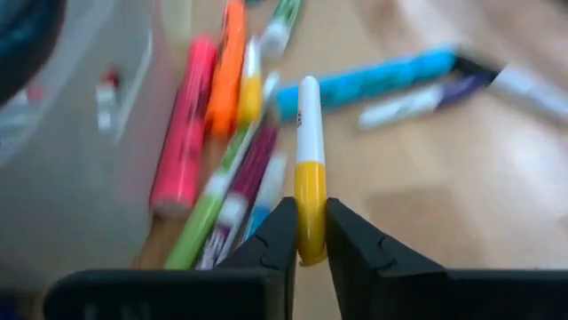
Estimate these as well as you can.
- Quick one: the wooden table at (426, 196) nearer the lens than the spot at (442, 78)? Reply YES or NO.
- YES
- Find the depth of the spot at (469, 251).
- Approximately 5.0 inches
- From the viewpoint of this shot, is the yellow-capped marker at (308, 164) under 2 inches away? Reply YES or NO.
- NO
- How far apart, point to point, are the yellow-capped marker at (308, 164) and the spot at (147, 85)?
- Approximately 3.0 inches
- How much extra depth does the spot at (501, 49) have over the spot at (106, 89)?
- Approximately 5.0 inches
